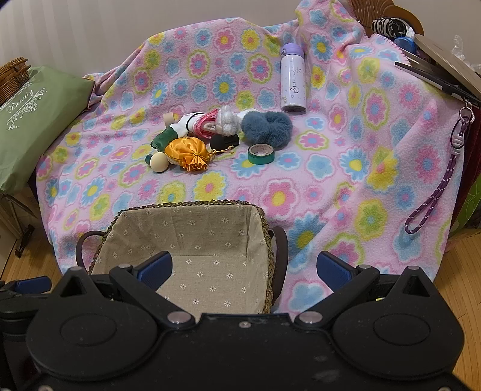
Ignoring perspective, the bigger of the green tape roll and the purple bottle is the purple bottle.
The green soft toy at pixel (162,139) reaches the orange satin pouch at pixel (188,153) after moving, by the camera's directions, 0.063 meters right, 0.039 meters down and 0.034 meters back.
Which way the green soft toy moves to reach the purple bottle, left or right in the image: right.
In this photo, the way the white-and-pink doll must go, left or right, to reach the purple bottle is right.
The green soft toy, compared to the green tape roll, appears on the left side in the image.
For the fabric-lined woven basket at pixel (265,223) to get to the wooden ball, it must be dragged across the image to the left.
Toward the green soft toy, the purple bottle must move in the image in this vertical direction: down.
